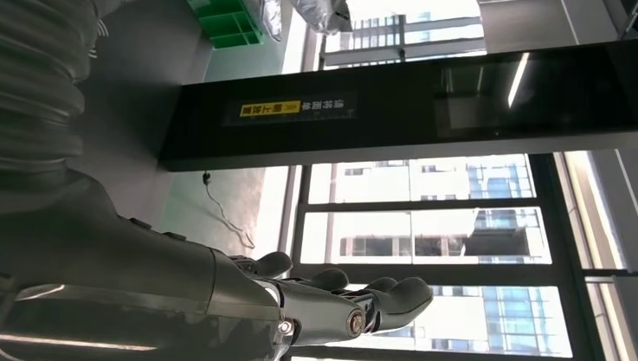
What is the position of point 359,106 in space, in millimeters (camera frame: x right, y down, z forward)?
(59, -106, 532)

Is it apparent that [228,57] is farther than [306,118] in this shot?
Yes

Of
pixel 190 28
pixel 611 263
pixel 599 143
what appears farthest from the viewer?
pixel 611 263

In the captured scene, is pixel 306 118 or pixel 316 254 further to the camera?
pixel 316 254

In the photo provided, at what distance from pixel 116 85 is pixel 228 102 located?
0.522 feet

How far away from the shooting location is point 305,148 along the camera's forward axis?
0.522m

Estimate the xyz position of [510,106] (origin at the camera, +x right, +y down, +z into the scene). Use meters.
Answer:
(0.251, -0.096, 0.477)

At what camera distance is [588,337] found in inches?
106.38

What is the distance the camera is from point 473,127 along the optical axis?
475mm

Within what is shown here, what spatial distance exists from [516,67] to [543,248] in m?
3.165

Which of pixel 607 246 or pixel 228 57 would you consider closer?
pixel 228 57

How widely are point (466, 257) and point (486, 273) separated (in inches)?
8.03

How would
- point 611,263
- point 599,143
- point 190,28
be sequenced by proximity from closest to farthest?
point 599,143 → point 190,28 → point 611,263

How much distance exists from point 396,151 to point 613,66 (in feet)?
0.998

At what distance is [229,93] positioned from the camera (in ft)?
1.988

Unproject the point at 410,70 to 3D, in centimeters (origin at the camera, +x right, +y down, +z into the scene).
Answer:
(13.4, -16.0, 53.9)

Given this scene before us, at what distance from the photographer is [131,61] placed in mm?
525

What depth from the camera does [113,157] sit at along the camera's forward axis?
0.484m

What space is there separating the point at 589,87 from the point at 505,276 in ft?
9.836

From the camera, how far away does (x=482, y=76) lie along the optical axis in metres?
0.508

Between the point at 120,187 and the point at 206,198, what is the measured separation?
249 millimetres

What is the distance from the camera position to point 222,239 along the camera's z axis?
81.7 cm

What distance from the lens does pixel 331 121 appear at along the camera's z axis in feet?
1.745
